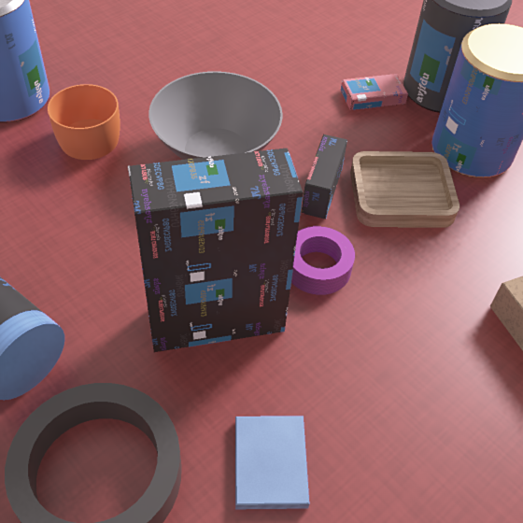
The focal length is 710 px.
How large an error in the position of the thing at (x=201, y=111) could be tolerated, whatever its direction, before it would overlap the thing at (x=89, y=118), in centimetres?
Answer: 3.0
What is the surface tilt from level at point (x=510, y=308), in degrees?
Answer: 90
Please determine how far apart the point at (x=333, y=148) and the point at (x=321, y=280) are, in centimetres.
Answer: 12.6
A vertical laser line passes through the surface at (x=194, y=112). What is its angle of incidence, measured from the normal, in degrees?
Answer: 53
